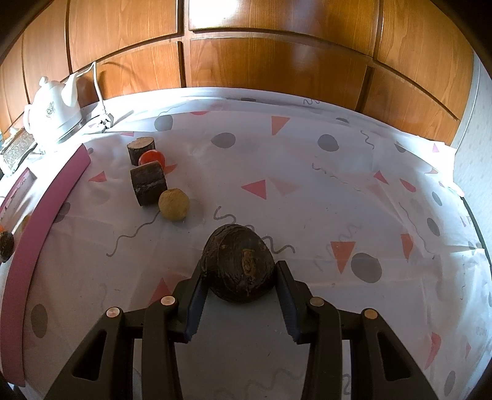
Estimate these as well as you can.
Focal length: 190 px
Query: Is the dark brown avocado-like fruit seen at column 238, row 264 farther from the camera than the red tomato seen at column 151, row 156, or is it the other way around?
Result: The red tomato.
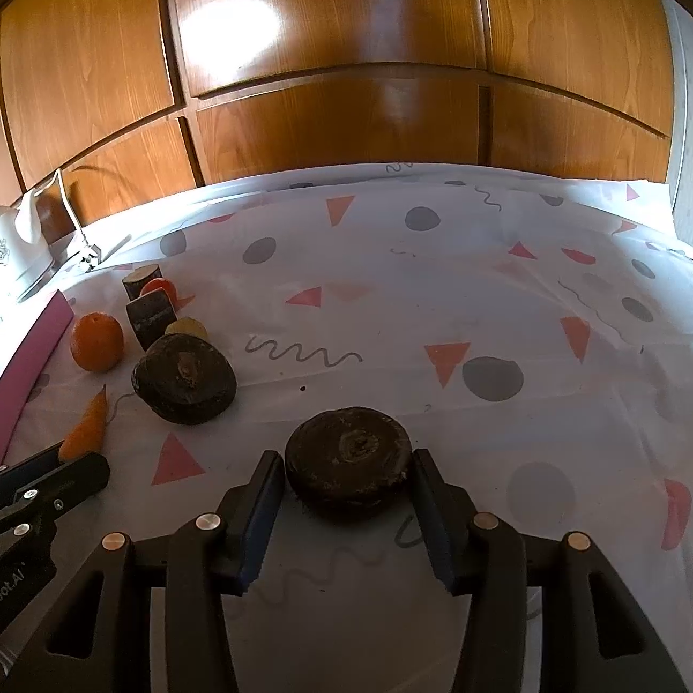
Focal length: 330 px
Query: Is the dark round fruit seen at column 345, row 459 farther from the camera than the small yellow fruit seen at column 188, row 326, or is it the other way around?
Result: The small yellow fruit.
